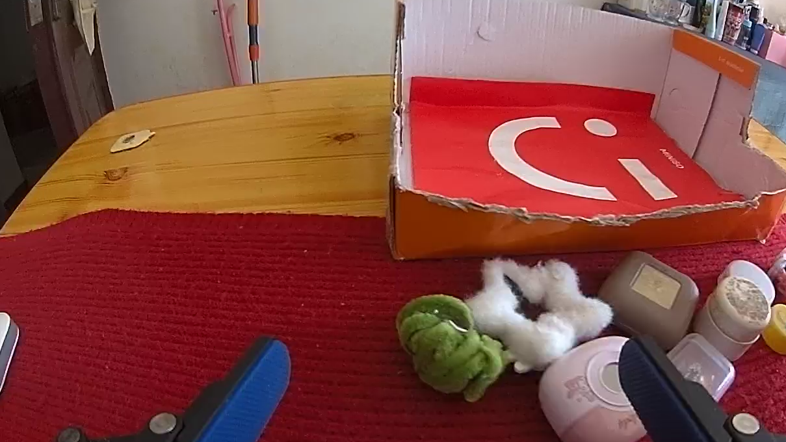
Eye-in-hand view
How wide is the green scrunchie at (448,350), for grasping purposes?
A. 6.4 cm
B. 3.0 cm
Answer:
B
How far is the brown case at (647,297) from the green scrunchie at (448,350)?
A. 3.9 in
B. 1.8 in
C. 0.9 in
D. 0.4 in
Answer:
A
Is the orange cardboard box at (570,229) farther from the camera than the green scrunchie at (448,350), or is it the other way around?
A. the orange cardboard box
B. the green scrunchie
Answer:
A
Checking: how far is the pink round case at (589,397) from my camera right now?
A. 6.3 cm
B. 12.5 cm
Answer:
B
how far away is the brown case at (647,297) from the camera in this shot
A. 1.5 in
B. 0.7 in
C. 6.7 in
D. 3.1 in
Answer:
C
